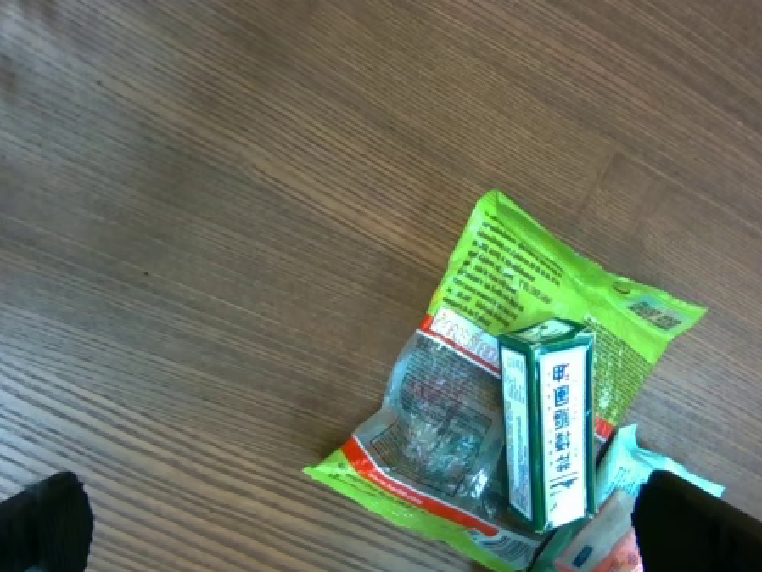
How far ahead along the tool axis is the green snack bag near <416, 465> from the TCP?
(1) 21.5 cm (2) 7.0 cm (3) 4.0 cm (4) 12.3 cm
4
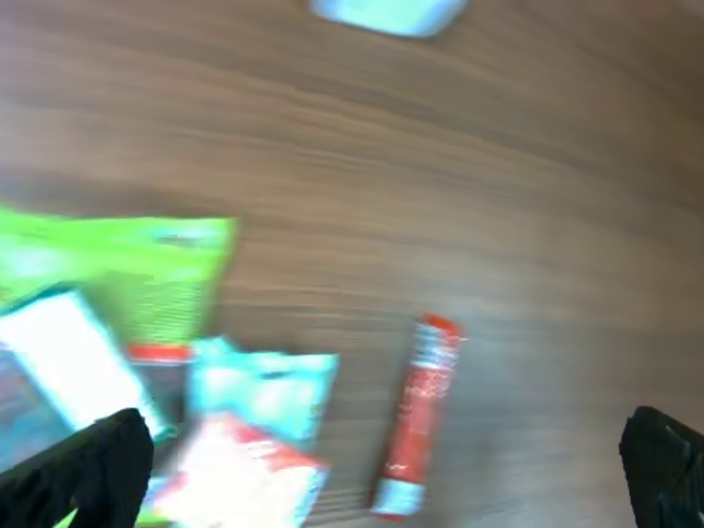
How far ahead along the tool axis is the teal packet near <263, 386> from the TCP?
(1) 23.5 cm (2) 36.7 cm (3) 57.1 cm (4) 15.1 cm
4
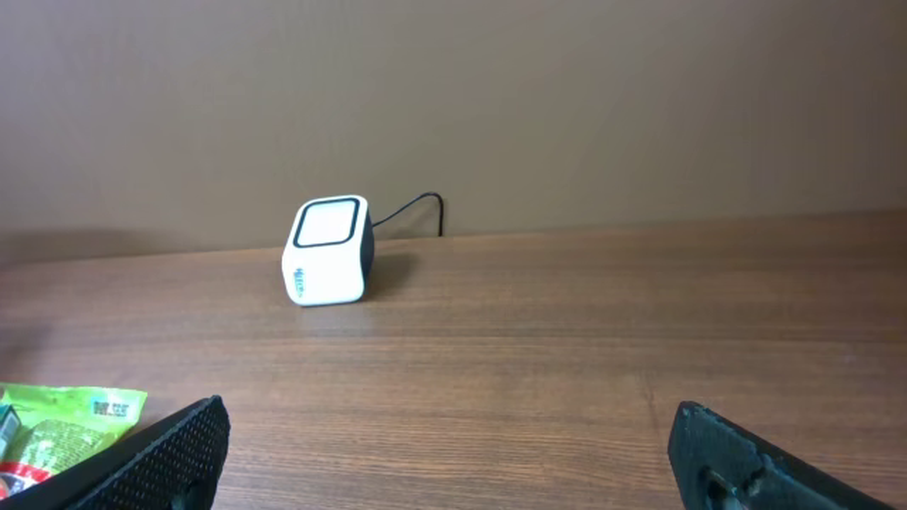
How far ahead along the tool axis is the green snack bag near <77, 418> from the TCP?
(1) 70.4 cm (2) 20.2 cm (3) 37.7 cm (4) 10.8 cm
2
